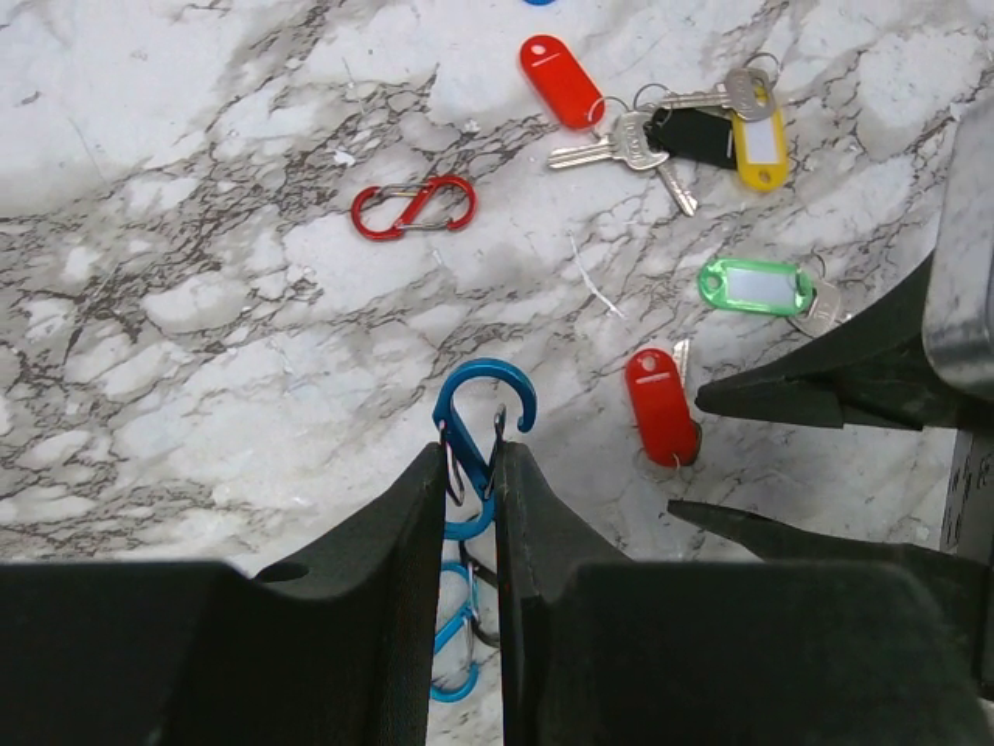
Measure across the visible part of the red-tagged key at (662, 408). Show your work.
True span ~ 4.9 cm
Endpoints: (654, 347), (671, 467)
Span in the image = sqrt((671 - 654)**2 + (467 - 347)**2) = 121 px
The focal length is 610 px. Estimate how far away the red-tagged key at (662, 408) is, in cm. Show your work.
Distance = focal length * true span / span in the image = 610 * 4.9 / 121 = 24.7 cm
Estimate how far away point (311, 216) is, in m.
0.249
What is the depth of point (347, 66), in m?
0.257
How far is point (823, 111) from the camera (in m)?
0.273
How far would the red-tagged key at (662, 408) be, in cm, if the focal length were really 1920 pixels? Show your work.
Distance = focal length * true span / span in the image = 1920 * 4.9 / 121 = 77.8 cm
